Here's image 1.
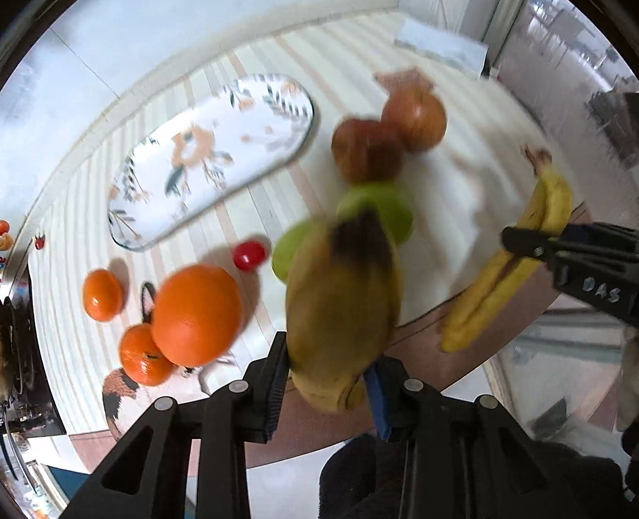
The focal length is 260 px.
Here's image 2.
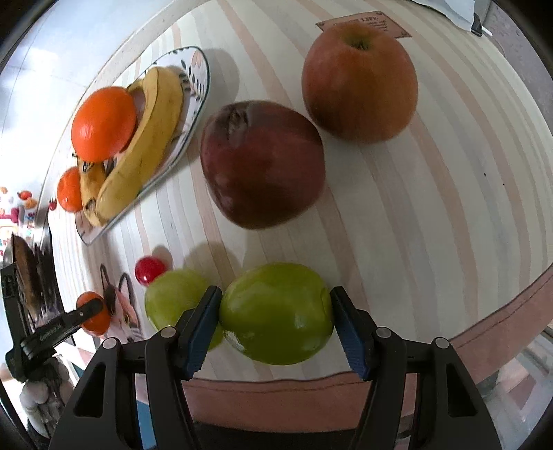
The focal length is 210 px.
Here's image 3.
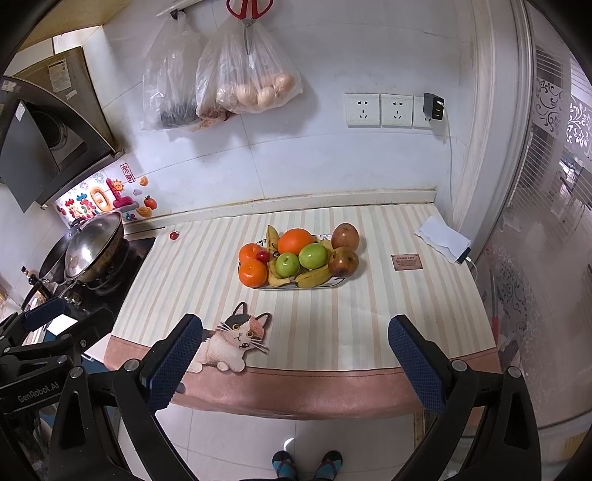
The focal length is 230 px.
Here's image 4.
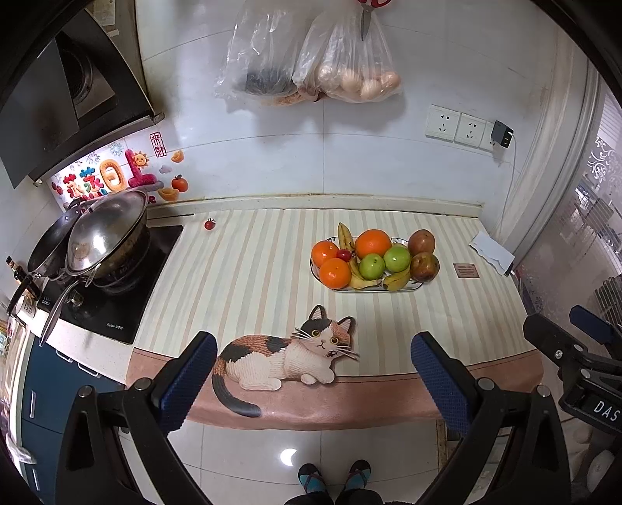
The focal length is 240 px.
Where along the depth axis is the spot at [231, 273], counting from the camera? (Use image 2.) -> Roughly 5.9 in.
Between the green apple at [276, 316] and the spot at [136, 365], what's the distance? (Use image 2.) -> approx 2.5 in
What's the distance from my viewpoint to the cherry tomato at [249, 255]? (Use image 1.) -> Close to 8.9 in.
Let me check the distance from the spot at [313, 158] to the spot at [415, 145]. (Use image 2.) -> Close to 3.0 in.
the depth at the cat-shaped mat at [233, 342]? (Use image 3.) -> Approximately 16.9 in.
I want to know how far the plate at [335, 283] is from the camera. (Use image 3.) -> Depth: 18.5 in.
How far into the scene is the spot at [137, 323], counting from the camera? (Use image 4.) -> Estimated at 17.2 in.
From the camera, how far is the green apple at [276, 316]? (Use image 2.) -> It's roughly 3.5 in from the lens.
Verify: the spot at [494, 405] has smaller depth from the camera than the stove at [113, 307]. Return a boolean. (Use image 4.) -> True
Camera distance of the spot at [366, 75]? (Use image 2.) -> It's roughly 2.5 in from the lens.
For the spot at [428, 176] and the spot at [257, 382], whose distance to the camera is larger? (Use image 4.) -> The spot at [428, 176], it's more distant.
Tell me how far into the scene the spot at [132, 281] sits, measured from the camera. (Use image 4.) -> Roughly 19.5 in.
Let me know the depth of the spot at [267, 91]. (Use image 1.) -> Approximately 10.9 in.
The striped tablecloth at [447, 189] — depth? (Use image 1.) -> I'd estimate 9.7 in.
